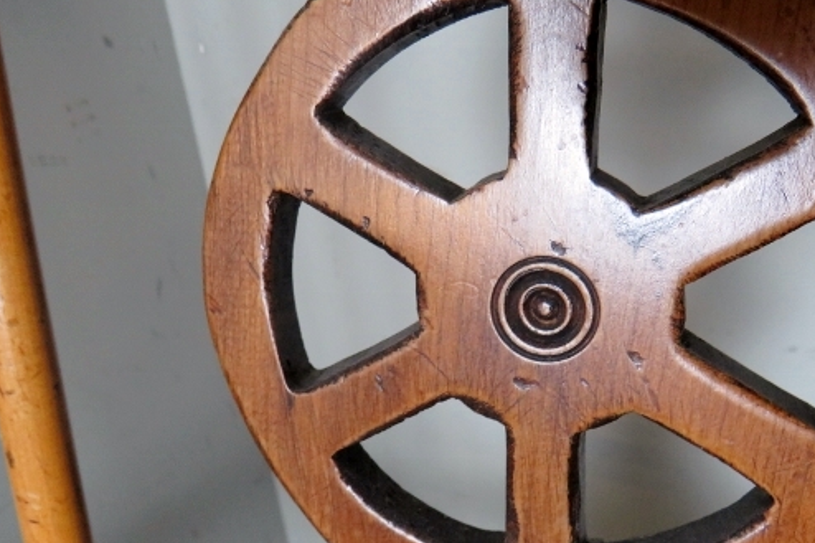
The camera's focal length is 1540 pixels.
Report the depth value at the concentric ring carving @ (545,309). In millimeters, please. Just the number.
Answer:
214
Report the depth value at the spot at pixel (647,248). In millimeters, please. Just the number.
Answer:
208
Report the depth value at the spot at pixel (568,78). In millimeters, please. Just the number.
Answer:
205
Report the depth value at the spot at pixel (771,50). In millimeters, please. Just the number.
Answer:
197
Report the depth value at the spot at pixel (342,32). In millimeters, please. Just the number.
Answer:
212
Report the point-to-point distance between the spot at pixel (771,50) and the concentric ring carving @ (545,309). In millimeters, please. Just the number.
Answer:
46
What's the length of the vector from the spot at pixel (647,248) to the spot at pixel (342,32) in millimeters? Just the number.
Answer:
51
